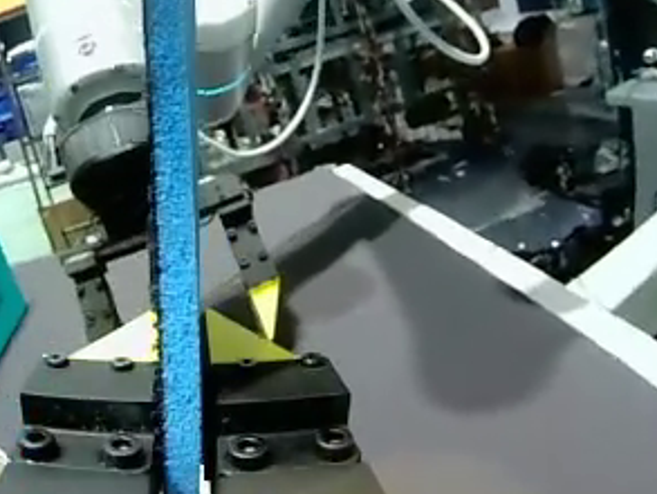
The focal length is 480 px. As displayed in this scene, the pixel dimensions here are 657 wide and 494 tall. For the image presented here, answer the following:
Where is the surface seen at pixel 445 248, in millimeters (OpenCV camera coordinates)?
(150, 6, 600)

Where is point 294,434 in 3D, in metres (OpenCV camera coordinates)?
(-0.004, 0.034, 0.082)

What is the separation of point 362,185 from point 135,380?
819 millimetres

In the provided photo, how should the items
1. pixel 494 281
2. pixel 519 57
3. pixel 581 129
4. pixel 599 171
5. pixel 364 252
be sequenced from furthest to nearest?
1. pixel 519 57
2. pixel 581 129
3. pixel 599 171
4. pixel 364 252
5. pixel 494 281

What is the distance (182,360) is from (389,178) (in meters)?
2.953

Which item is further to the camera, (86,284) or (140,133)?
(86,284)

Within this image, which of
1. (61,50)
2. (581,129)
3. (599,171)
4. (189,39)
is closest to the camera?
(189,39)

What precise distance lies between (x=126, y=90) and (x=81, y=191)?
96mm

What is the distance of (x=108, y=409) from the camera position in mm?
75

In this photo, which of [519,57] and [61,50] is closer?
[61,50]

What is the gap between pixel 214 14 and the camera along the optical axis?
372 millimetres

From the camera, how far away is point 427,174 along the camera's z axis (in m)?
2.862

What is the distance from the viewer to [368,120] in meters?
2.478

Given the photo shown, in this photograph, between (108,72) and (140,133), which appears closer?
(140,133)

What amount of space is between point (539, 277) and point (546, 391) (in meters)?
0.175

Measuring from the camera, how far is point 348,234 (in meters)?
0.707

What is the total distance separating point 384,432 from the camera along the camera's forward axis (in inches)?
14.19

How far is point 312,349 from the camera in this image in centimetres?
48.0

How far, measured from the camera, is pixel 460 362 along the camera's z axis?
1.345 ft

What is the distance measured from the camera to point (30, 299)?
700mm

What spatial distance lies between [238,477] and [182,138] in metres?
0.054

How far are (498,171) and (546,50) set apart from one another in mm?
1582

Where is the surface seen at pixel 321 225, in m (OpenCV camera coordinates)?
(-0.011, -0.034, 0.759)
